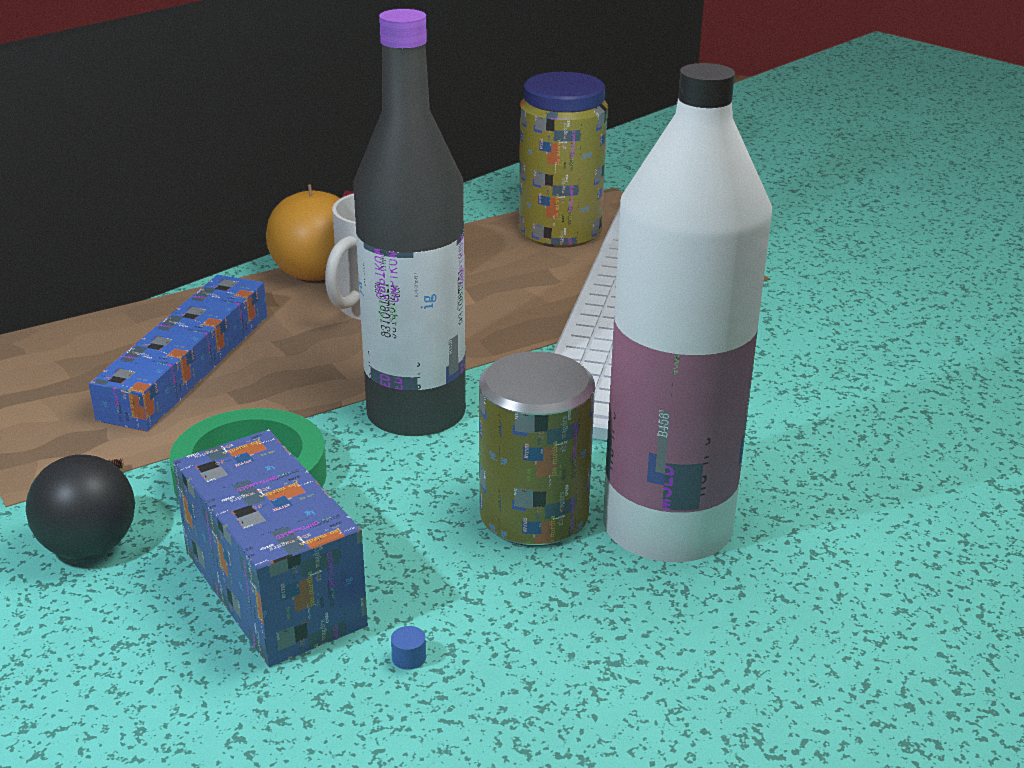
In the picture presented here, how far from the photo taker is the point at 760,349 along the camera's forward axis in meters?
1.092

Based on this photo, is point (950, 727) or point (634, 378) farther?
point (634, 378)

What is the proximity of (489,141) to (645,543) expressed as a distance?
1.111 meters

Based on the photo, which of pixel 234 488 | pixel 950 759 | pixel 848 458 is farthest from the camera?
pixel 848 458

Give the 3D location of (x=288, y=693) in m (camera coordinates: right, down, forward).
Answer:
(-0.127, 0.176, 0.748)

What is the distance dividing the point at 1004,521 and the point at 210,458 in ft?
1.737

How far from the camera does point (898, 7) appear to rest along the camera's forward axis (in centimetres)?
389.6

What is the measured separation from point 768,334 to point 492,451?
0.370m

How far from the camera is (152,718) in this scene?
731 mm

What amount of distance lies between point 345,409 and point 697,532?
0.306 meters

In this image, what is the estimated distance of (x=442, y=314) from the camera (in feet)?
3.050

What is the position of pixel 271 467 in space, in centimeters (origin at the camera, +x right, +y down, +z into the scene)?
(-14.8, 5.1, 81.0)

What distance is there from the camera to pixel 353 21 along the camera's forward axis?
160.8cm

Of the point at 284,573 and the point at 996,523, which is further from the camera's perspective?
the point at 996,523

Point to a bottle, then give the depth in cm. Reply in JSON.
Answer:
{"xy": [685, 329], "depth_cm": 76.3}

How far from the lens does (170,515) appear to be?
89.0 centimetres

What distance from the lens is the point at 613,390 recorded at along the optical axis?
2.706 ft

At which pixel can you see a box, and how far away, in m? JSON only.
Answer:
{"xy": [272, 545], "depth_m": 0.744}

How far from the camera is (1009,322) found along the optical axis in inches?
44.72
